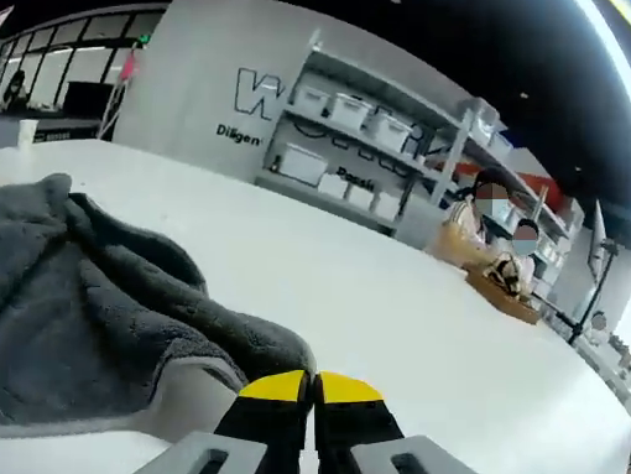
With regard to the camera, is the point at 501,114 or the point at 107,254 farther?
the point at 501,114

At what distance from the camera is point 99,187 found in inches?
13.93

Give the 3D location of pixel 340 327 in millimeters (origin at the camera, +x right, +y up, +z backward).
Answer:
(29, -102, -285)

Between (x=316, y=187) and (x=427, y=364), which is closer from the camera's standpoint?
(x=427, y=364)

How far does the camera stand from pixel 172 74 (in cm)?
200.6

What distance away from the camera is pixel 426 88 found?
8.118 ft

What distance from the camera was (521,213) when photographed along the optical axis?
2.48 meters

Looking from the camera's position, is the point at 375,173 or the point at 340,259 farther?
the point at 375,173

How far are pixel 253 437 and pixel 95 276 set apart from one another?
18.8 cm

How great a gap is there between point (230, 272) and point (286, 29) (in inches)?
113.11

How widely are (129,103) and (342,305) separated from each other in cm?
297.8

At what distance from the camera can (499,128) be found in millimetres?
2743

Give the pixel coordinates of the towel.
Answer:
[41, 298]

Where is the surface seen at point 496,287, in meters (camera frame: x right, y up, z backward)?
(0.672, -0.175, -0.789)

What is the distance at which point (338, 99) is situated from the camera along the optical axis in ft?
6.04

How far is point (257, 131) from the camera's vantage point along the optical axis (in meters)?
2.43

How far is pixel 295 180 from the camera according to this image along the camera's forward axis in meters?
2.16

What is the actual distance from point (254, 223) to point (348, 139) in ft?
7.56
